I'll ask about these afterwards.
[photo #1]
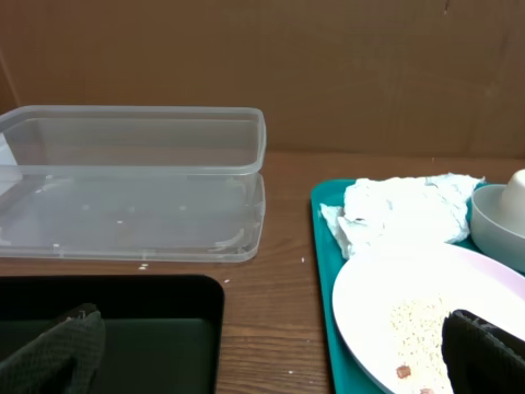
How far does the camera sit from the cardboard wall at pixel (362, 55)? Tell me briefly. It's roughly 0.529 m from the lens.
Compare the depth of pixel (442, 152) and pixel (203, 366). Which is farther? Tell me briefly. That would be pixel (442, 152).
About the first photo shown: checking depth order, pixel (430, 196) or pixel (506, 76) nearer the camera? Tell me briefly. That would be pixel (430, 196).
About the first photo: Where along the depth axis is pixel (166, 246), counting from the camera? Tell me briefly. Close to 0.371 m.
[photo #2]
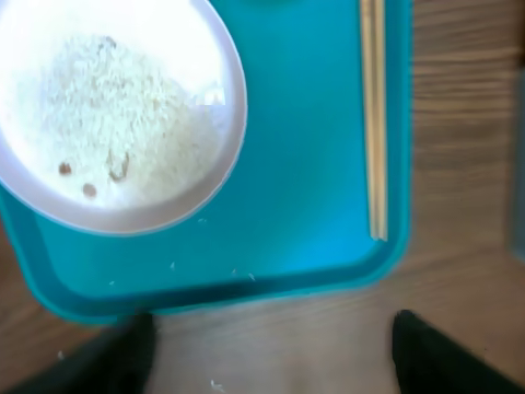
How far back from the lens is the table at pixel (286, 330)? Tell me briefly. Its depth is about 0.320 m.
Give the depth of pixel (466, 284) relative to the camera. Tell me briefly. Around 0.314 m.
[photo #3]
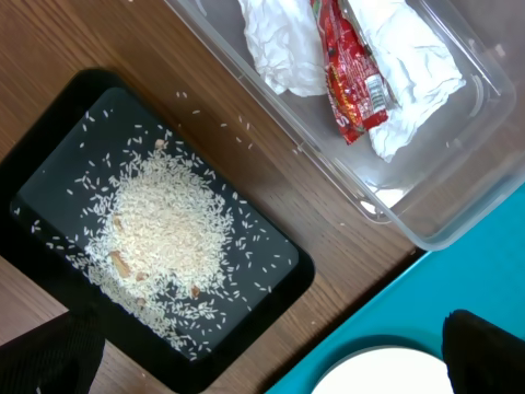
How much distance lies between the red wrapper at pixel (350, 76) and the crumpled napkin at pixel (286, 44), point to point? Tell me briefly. Around 0.063 m, point to point.
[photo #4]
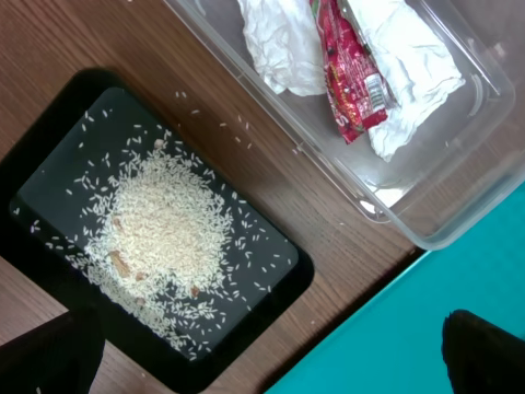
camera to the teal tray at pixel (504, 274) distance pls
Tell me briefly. Maybe 0.372 m.
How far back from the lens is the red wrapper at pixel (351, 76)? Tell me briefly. Roughly 0.310 m from the viewpoint.
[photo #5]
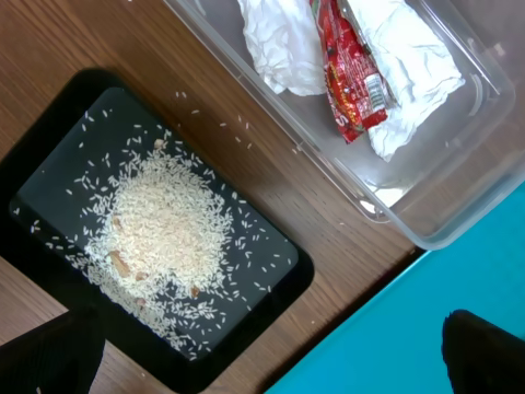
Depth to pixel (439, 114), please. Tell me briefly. It's roughly 0.343 m from the lens.
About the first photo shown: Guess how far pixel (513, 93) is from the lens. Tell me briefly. Pixel (513, 93) sits about 0.545 m away.
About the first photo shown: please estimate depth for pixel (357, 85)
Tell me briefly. Depth: 0.554 m.
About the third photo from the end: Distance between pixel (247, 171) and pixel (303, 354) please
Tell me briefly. Somewhere around 0.207 m.
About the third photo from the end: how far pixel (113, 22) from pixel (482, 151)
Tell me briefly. Looks like 0.373 m.
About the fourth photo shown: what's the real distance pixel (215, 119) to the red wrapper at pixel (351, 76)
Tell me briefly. My estimate is 0.131 m.
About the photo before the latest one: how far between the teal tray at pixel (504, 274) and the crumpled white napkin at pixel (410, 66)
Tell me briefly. The distance is about 0.246 m.
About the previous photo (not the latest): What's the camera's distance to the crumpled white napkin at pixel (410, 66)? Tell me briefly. About 0.312 m from the camera.
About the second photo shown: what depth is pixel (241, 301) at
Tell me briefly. Pixel (241, 301) sits about 0.300 m away.
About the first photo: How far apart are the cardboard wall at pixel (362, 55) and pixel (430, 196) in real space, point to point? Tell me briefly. They're about 0.254 m apart.
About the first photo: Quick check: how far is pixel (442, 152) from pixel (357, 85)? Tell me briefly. Around 0.197 m, point to point.
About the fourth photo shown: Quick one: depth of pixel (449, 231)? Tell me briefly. 0.257 m.
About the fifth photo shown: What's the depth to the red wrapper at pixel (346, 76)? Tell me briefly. Roughly 0.309 m from the viewpoint.
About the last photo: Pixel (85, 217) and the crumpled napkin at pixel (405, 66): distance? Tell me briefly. Somewhere around 0.332 m.
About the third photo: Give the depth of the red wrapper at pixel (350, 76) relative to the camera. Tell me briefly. Roughly 0.309 m from the viewpoint.
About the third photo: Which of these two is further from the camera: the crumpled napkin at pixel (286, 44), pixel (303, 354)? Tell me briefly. It's pixel (303, 354).
